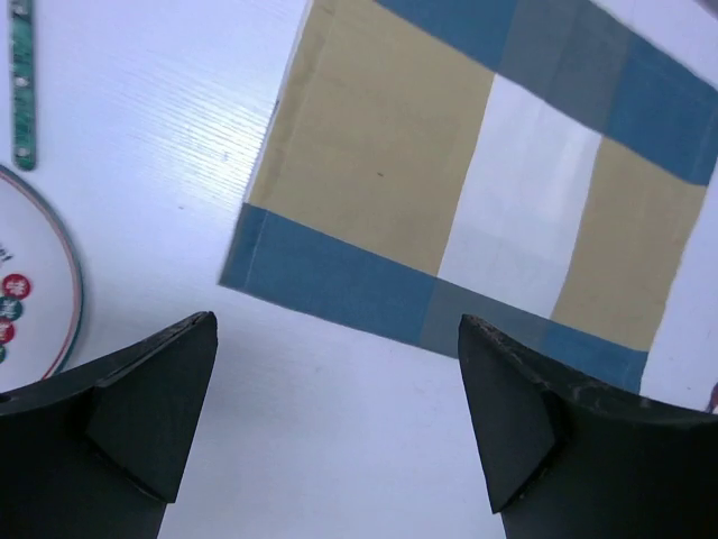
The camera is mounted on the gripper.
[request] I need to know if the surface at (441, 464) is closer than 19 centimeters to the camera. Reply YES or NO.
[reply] NO
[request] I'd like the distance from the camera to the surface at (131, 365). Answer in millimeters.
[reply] 96 millimeters
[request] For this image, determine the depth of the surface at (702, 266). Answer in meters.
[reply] 0.505 meters
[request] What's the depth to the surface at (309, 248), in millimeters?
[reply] 364 millimeters
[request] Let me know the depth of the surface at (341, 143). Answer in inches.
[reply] 14.3 inches
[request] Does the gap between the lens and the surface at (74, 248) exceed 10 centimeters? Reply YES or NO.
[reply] YES
